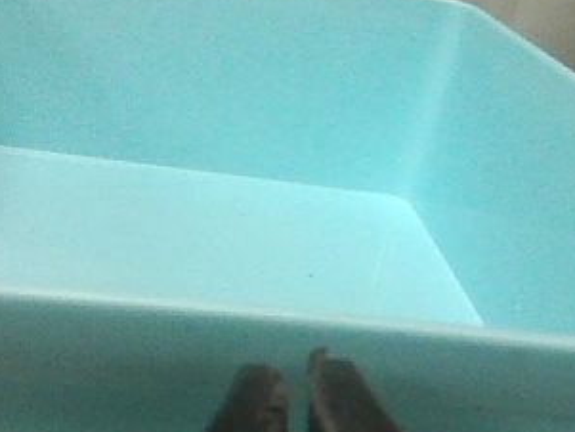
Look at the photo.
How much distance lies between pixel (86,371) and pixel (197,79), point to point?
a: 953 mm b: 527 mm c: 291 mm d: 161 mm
c
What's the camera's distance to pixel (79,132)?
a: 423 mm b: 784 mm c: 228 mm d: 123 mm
a
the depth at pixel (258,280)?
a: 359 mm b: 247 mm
a
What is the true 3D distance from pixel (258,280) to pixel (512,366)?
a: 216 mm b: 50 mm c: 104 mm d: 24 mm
a
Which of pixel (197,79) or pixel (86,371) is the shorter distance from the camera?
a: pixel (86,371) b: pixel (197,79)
a
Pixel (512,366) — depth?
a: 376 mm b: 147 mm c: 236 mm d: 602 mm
b
